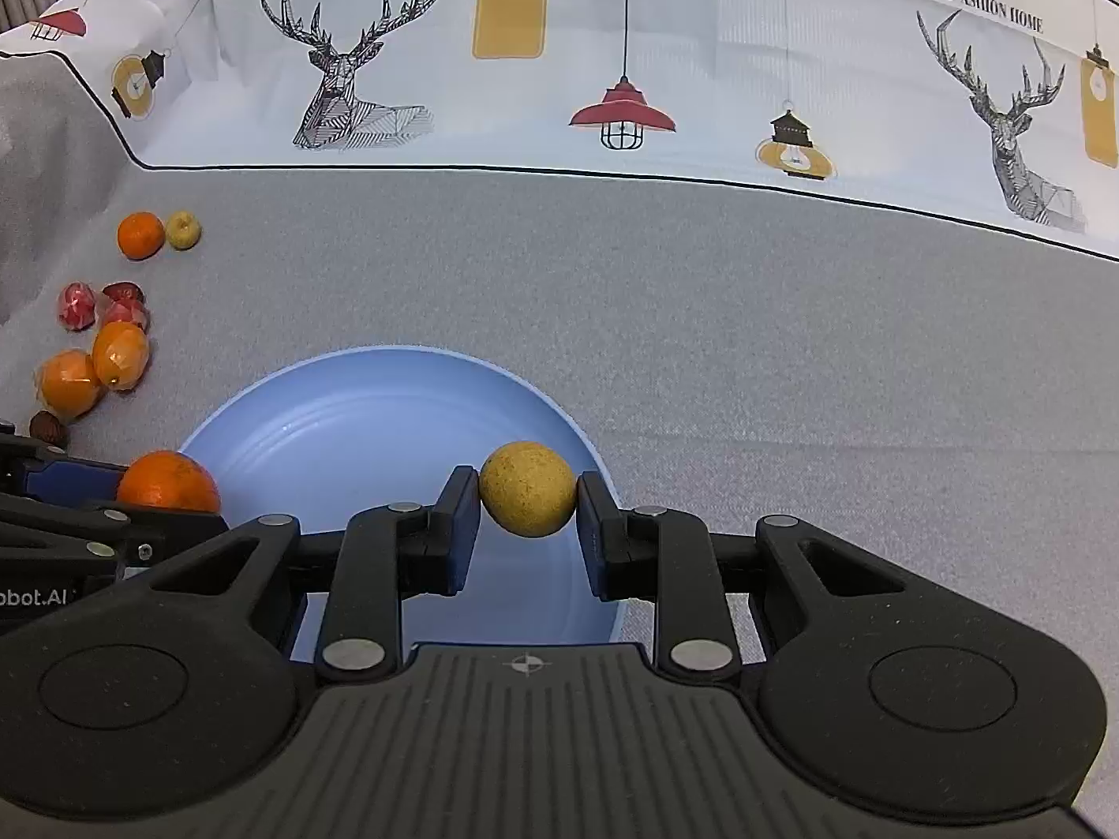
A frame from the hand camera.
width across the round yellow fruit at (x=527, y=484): 2.5 cm.
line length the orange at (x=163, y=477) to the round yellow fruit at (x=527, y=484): 11.8 cm.
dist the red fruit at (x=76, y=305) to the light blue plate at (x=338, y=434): 23.1 cm.
